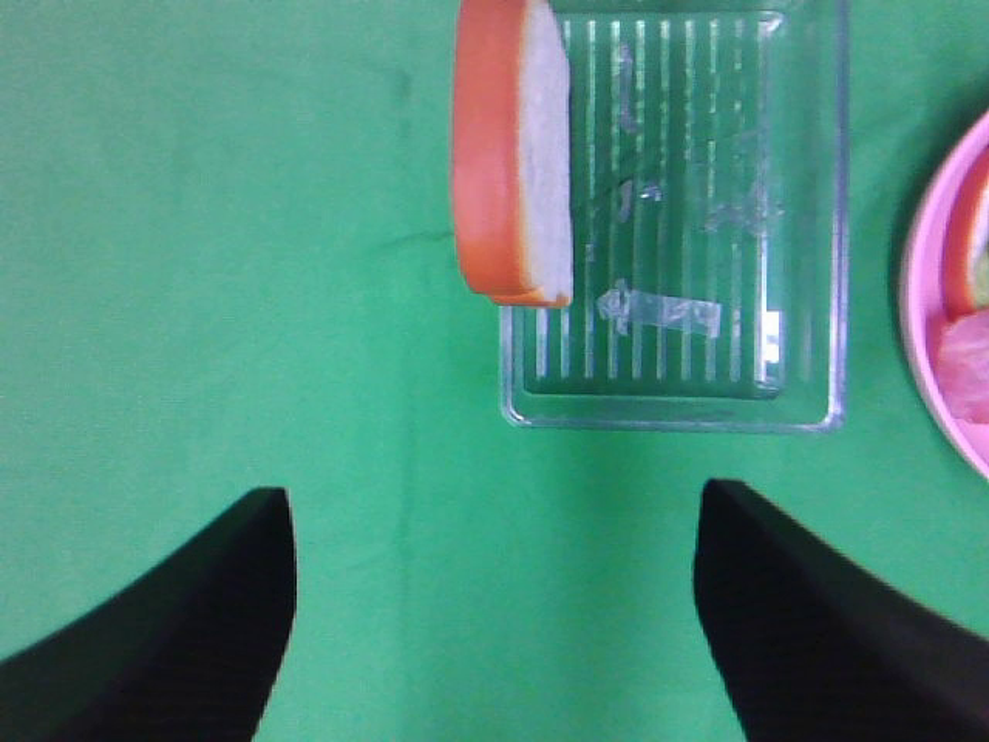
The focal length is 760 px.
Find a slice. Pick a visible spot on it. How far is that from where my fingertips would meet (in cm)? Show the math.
Where the fingertips would meet: pixel (490, 537), depth ≈ 12.1 cm
Slice: pixel (966, 255), depth ≈ 32.0 cm
Ahead = object depth - fingertip depth = 32.0 - 12.1 = 19.9 cm
Right of the fingertips ≈ 19.8 cm
Down from the fingertips ≈ -6.6 cm
Total distance = √(ahead² + right² + down²) = √(19.9² + 19.8² + (-6.6)²) = 28.8 cm
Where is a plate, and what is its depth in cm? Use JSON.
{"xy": [921, 305], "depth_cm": 32.4}
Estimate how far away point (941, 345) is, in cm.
32.5
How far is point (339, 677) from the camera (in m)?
0.364
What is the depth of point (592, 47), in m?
0.342
